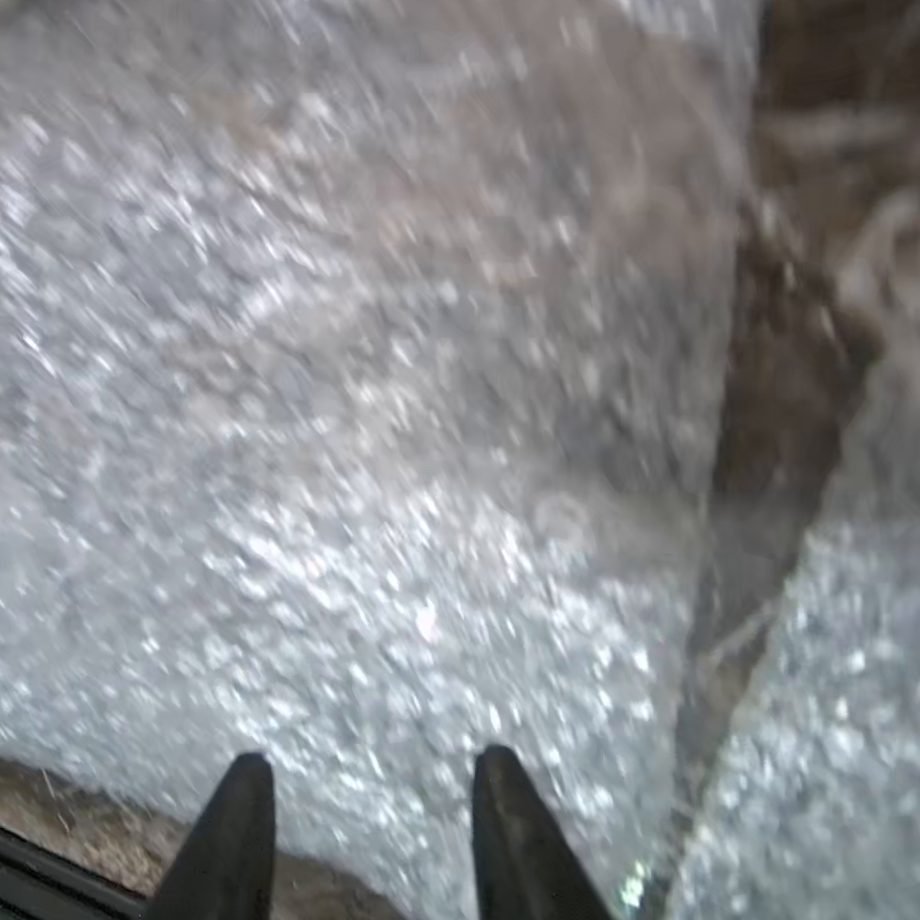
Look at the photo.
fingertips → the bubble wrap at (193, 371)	10cm.
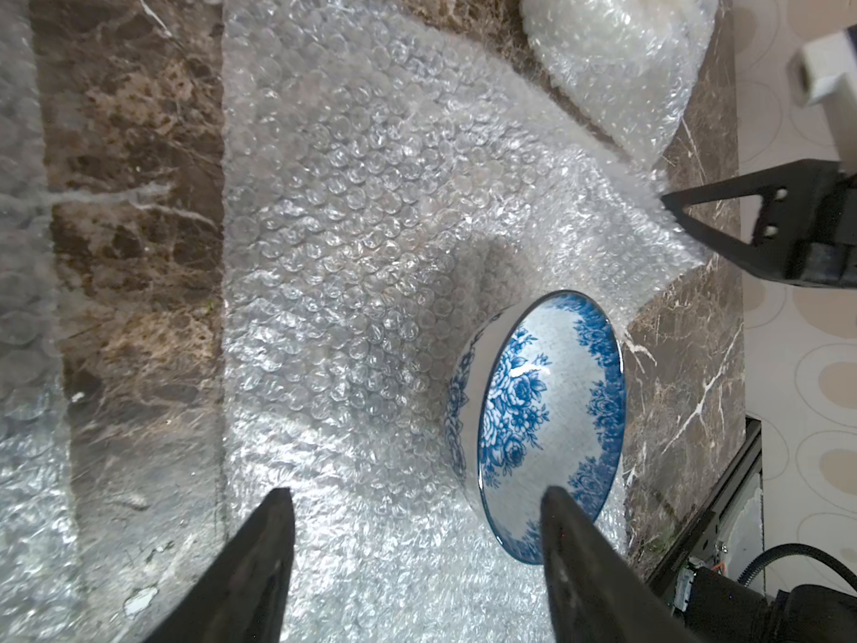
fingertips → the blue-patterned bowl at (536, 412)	15cm.
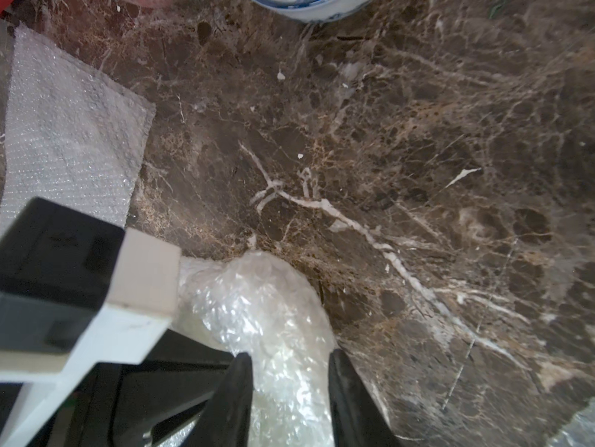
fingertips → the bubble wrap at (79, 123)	35cm.
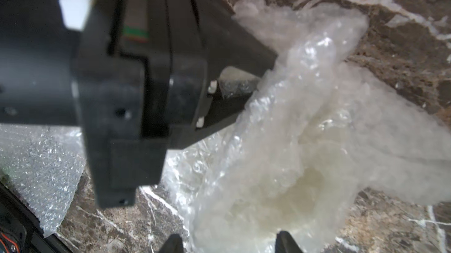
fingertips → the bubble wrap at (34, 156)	34cm.
